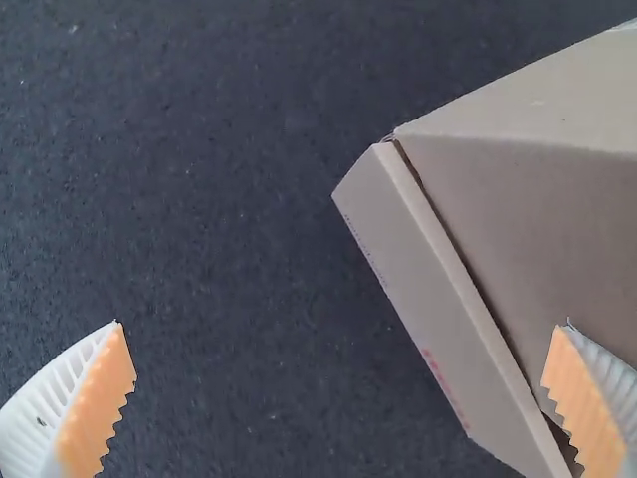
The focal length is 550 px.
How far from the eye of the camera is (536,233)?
0.110 metres

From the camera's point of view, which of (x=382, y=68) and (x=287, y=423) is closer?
(x=287, y=423)

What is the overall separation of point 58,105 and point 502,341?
213 millimetres

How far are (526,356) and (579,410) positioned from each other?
0.045 m

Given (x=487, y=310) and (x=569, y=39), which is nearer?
(x=487, y=310)

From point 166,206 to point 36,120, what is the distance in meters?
0.083

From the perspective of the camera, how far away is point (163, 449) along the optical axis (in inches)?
8.37

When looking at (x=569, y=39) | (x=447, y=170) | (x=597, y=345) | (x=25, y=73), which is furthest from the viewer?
(x=569, y=39)

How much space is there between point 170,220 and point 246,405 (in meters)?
0.084

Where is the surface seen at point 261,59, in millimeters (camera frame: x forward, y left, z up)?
(234, 37, 86)

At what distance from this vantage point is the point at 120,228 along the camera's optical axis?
0.218m

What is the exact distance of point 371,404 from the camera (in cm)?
22.9

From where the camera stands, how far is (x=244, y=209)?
227 millimetres

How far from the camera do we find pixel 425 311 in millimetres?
188

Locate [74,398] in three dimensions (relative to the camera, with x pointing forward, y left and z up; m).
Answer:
(0.093, 0.054, -0.030)

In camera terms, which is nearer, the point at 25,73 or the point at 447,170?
the point at 447,170

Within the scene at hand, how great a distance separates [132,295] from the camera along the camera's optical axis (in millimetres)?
216

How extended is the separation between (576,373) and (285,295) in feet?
0.472

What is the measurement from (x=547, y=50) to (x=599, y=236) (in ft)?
0.691

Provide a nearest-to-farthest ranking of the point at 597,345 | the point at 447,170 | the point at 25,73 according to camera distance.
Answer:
the point at 597,345 < the point at 447,170 < the point at 25,73

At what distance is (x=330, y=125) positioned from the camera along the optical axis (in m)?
0.236

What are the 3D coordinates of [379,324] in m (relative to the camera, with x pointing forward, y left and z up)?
(0.233, -0.015, -0.032)

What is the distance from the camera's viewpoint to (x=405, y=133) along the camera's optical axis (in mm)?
146
